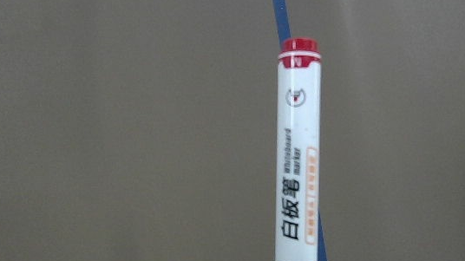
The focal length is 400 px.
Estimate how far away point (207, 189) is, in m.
0.319
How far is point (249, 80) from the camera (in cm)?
32.6
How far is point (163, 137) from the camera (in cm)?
31.9
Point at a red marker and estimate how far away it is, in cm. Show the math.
Pixel: (300, 57)
Edges: (276, 196), (317, 197)
Apparent size = sqrt((317 - 276)^2 + (197 - 196)^2) = 41 px
Real size ≈ 1.2 cm
Distance from the camera = focal length * real size / apparent size = 400 * 1.2 / 41 = 11.7 cm
